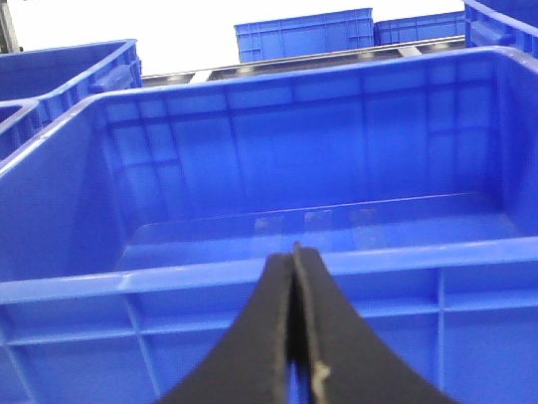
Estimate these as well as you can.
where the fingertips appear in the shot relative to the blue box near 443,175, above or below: below
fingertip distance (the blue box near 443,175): 0.450 m
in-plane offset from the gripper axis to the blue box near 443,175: right: 0.166 m and down: 0.138 m
